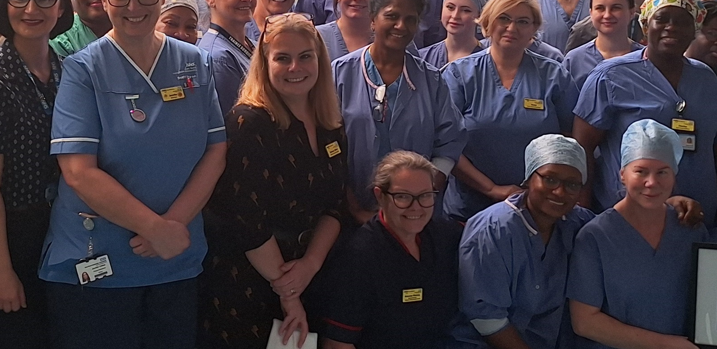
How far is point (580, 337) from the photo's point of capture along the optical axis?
4.00 metres

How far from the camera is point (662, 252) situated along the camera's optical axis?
389 centimetres

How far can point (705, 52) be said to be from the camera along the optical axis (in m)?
4.57

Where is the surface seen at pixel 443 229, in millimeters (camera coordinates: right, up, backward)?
(258, -167, -3843)

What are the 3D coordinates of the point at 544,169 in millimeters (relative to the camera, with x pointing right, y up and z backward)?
(556, 14, -3783)

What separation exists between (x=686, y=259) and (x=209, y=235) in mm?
1466

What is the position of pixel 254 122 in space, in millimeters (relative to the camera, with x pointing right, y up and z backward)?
(-290, 143, -3530)

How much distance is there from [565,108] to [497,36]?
368 mm

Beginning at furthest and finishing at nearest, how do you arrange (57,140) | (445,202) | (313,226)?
(445,202) → (313,226) → (57,140)

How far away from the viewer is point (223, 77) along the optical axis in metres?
4.06

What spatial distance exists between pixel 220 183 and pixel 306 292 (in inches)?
17.8

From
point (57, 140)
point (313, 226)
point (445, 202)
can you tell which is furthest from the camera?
point (445, 202)

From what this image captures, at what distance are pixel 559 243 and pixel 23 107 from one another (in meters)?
1.71

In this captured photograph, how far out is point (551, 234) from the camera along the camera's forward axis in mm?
3937

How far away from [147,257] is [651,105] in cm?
193

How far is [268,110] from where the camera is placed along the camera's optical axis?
11.6 ft

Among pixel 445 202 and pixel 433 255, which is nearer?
pixel 433 255

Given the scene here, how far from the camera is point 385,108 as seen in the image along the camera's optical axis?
4.09 meters

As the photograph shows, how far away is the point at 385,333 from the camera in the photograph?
146 inches

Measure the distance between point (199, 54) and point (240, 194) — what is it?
1.36 feet

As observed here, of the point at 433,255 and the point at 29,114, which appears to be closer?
the point at 29,114

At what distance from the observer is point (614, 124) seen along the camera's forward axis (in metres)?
4.36

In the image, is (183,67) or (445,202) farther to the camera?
(445,202)
